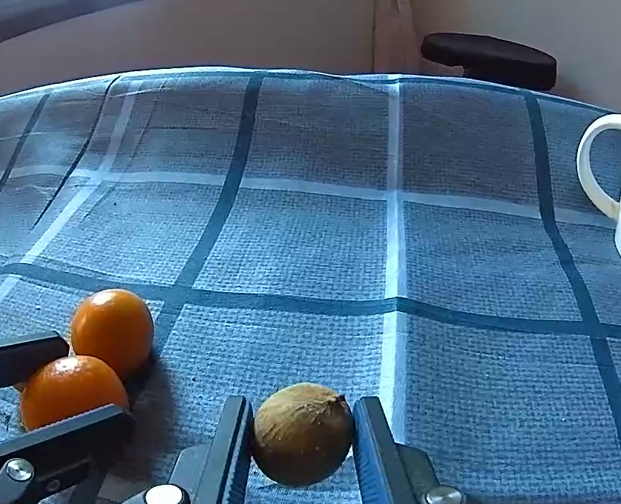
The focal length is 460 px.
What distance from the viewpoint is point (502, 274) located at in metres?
0.22

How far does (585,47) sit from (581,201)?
6.869ft

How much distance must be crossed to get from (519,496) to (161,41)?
59.14 inches

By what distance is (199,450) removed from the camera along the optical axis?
0.09 meters

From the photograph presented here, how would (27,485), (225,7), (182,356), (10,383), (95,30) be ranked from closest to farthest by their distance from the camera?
(27,485), (10,383), (182,356), (95,30), (225,7)

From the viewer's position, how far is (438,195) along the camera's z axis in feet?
0.92

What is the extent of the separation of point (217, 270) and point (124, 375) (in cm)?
8.0

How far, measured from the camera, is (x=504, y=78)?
165.5 cm

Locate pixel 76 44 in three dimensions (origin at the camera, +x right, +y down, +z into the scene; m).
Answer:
(-0.654, -0.607, 1.075)

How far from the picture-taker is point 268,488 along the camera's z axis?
0.14 meters

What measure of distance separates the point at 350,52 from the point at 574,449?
86.68 inches

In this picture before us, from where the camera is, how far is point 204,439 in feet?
0.50

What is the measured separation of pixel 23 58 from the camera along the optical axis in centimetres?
96.4

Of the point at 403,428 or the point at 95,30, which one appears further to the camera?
the point at 95,30

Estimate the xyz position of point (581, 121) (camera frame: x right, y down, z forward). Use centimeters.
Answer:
(20.0, -10.1, 28.5)

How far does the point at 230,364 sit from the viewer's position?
181 millimetres

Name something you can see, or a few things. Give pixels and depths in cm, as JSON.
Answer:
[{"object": "brown rough-skinned round fruit", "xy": [303, 434], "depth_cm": 10.3}]

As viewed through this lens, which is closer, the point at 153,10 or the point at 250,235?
the point at 250,235
